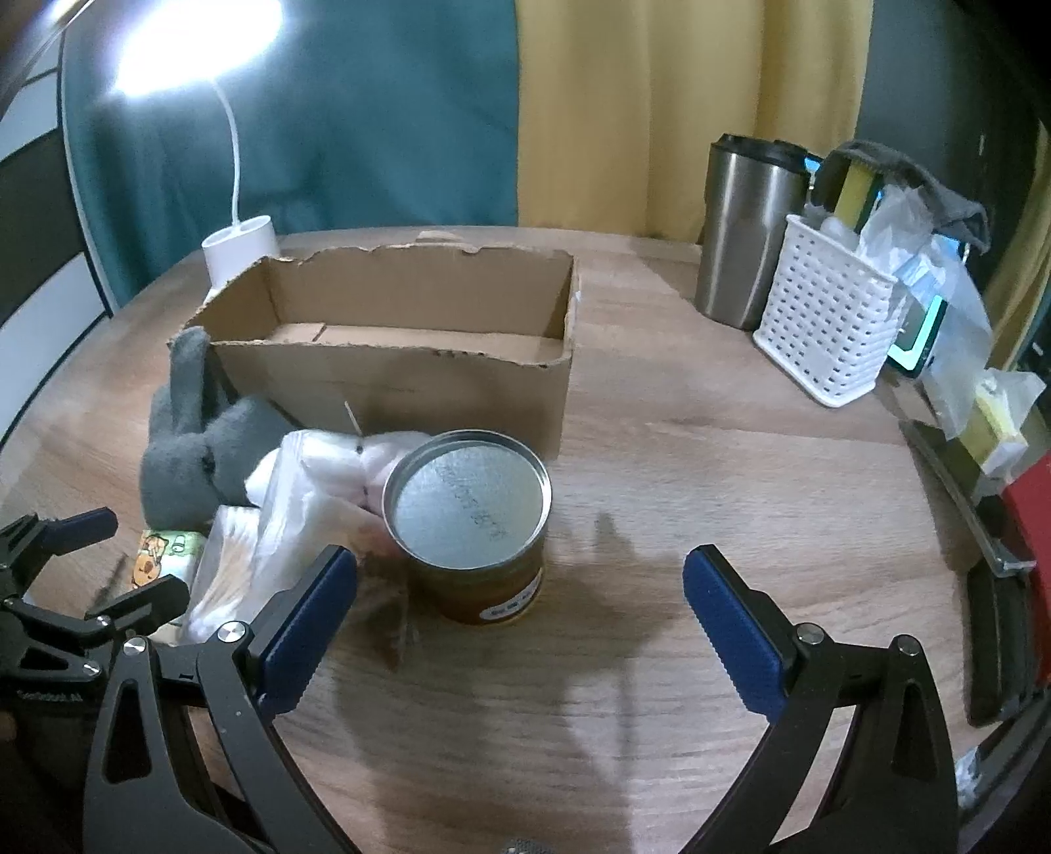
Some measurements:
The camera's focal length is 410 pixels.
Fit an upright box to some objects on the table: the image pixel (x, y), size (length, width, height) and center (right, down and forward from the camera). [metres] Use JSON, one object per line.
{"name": "metal tin can", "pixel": [470, 508], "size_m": [0.055, 0.053, 0.058], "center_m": [-0.020, 0.044, 0.147]}

